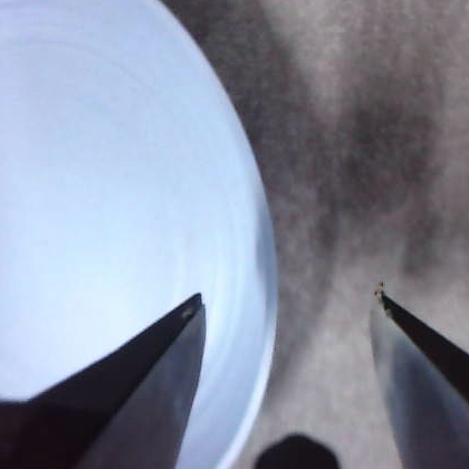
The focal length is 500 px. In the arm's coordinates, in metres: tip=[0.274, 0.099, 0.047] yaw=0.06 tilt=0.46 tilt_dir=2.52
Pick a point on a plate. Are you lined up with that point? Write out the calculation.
Plate: at (95, 194)
Going straight down, the gripper lands at: (331, 297)
Gap right in the picture ≈ -0.081 m
Gap up in the picture ≈ 0.029 m
Picture right, in the arm's axes = (cos(yaw), sin(yaw)) = (cos(0.06), sin(0.06)) = (0.998, 0.060)
Picture up, in the arm's axes = (-sin(yaw), cos(yaw)) = (-0.060, 0.998)
Move = gap right × picture right + gap up × picture up = -0.081 × (0.998, 0.060) + 0.029 × (-0.060, 0.998) = (-0.083, 0.024) m
Target = tip + move = (0.274, 0.099) + (-0.083, 0.024) = (0.191, 0.123) m
Length of the move = √((-0.083)² + 0.024²) = 0.086 m
Lined up (within 0.02 m)? 0.086 ≥ 0.02, so no
